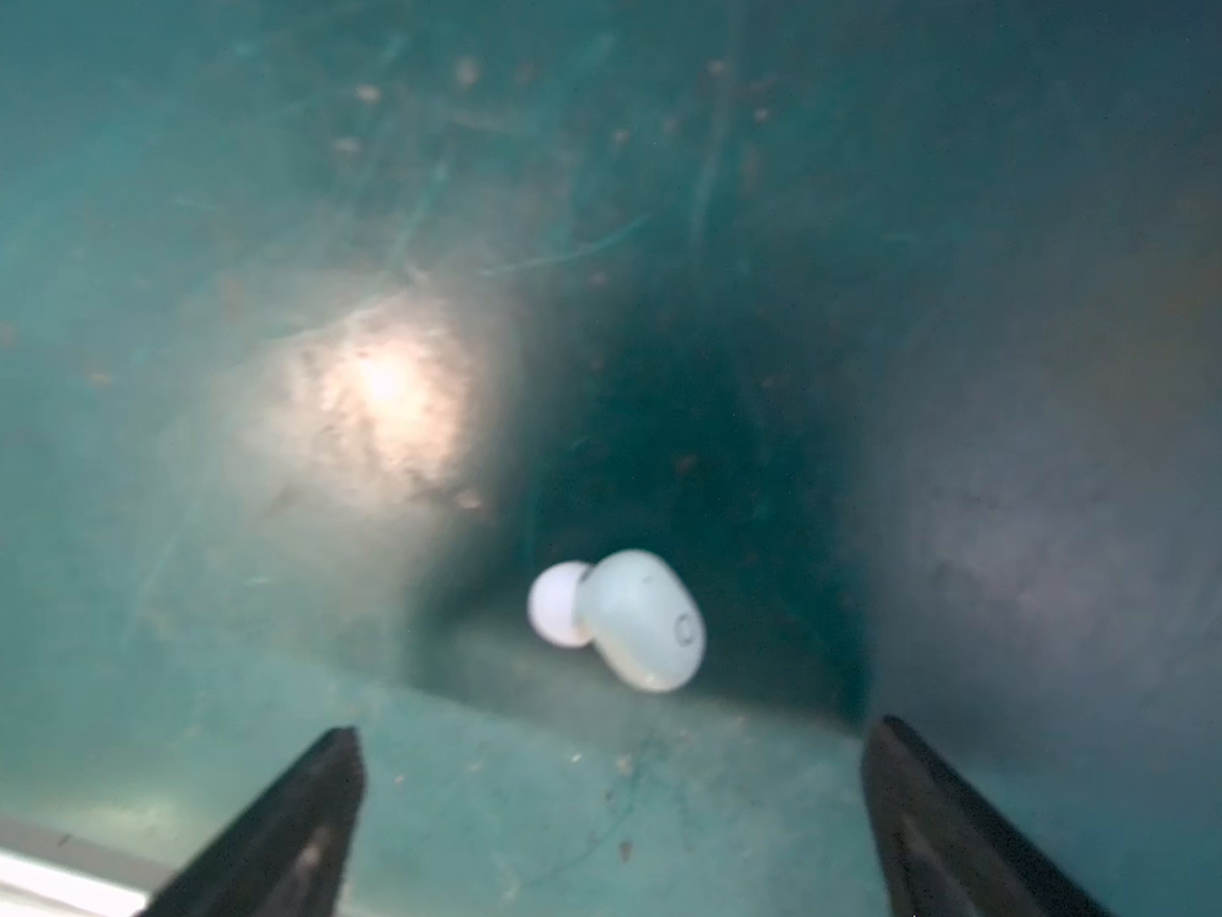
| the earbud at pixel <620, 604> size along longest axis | 0.030 m |
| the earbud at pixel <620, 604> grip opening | 0.019 m |
